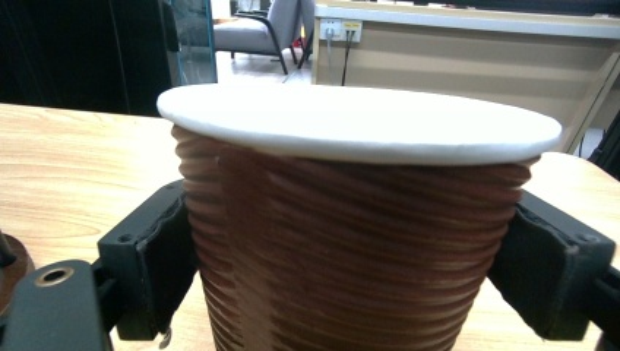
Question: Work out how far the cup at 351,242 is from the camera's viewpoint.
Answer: 56 millimetres

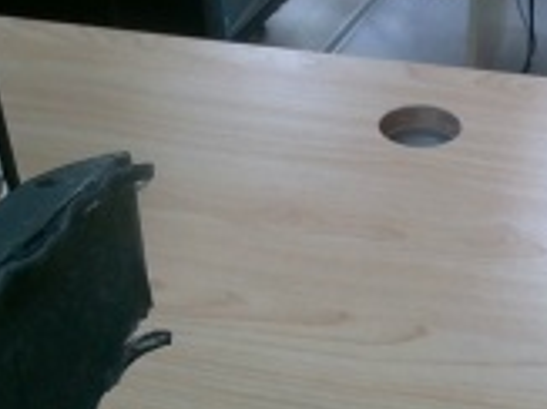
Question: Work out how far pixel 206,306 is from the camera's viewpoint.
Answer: 323 millimetres

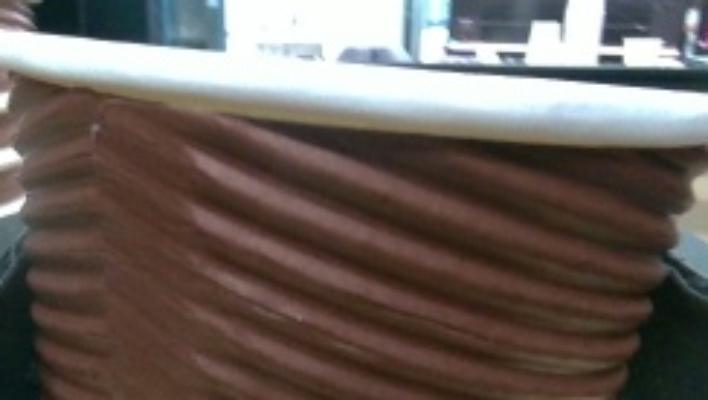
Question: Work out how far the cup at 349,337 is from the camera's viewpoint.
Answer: 57 millimetres

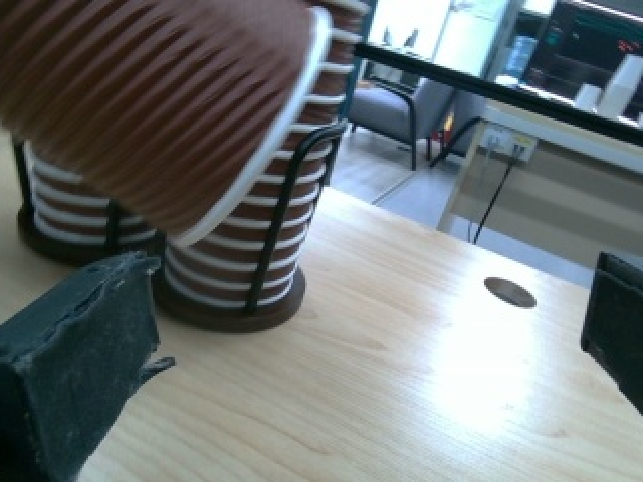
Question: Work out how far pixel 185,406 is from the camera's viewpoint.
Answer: 207 millimetres

